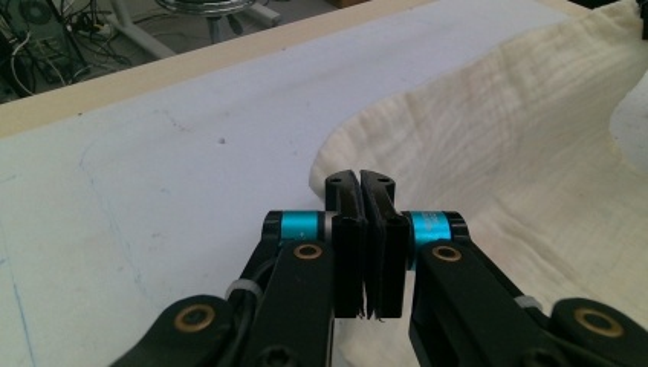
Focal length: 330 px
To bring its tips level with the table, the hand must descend 95mm.
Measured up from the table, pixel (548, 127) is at 47mm.
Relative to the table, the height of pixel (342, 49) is 0mm.
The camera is 186mm above the table.
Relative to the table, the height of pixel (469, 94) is 71mm.
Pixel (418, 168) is 47mm above the table.
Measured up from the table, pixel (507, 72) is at 78mm.
